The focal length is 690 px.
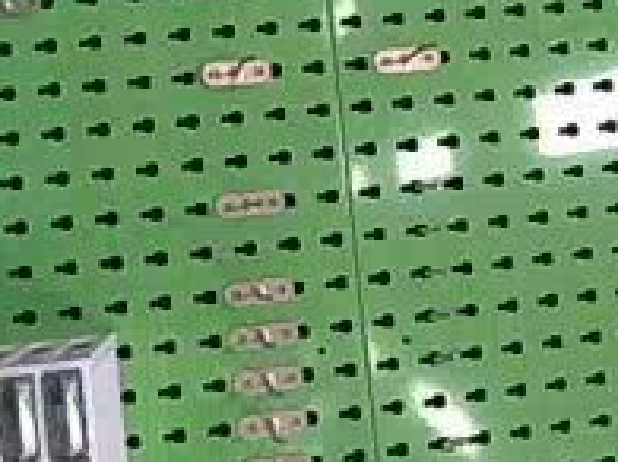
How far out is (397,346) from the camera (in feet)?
2.632

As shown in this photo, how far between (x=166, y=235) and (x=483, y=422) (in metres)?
0.426

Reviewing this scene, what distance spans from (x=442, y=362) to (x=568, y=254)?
199 millimetres

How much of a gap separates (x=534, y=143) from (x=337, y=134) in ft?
0.778

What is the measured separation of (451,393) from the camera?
81.1cm

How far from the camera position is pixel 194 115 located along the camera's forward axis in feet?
2.534

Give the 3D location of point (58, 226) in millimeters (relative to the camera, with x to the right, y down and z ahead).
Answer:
(-286, -6, 770)

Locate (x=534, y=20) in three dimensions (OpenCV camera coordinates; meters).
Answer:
(0.270, -0.254, 0.818)

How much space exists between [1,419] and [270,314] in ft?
0.987

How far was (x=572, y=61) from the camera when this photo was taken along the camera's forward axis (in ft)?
2.706

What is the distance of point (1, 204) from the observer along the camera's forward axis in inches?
29.18

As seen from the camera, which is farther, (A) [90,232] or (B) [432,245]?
(B) [432,245]

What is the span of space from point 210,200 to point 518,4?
0.437 m

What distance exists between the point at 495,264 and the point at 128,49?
49.5cm

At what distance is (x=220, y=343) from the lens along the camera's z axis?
2.600 feet

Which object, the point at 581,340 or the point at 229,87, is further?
the point at 581,340

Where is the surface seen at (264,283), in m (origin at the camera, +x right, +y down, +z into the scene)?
(-0.051, 0.058, 0.781)

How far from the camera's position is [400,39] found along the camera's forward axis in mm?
797

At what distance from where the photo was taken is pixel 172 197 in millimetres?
766

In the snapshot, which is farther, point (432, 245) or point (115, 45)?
point (432, 245)

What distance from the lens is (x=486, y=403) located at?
0.817m
